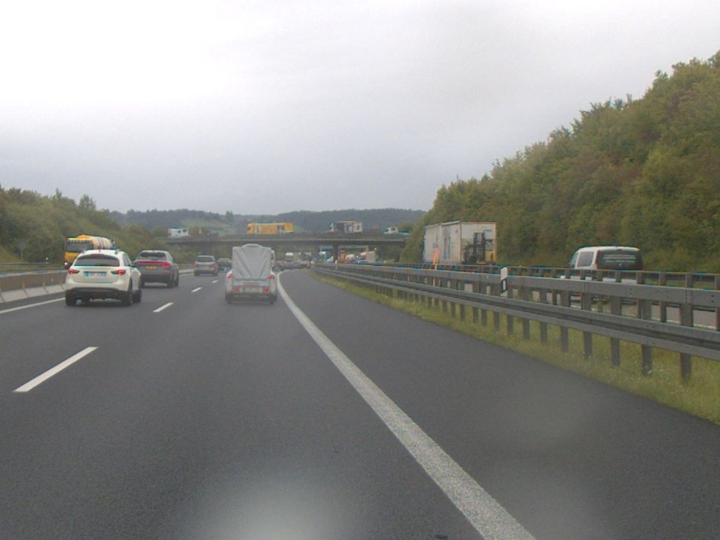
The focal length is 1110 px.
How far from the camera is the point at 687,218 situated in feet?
185

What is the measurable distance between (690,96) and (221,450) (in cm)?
6721

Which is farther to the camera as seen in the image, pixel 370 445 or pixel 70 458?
pixel 370 445

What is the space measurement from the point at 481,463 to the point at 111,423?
11.4ft

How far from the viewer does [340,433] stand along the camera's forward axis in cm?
969

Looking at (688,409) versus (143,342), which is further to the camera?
(143,342)

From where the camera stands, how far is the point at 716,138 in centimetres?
6143

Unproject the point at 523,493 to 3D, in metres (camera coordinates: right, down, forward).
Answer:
(1.04, 1.37, 7.25)

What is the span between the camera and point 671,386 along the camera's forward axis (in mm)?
13305

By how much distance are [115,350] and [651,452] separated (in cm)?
1002

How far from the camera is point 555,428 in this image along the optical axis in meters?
10.3

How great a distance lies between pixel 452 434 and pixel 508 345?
35.6 feet

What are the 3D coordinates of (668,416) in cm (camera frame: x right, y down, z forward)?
(305, 138, 1131)

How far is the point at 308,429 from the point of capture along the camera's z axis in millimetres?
9805

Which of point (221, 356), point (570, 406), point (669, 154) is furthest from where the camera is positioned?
point (669, 154)

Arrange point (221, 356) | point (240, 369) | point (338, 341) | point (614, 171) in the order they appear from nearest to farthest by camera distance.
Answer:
point (240, 369) → point (221, 356) → point (338, 341) → point (614, 171)

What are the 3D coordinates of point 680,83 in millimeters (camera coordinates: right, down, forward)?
(22926, -12822, 81617)

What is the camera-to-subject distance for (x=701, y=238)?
56569mm

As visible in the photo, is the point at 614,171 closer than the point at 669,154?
No

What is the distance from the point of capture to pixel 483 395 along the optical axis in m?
12.5

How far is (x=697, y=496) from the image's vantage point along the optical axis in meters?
7.46

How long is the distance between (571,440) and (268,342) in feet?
34.0

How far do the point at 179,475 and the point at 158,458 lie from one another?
0.75 meters
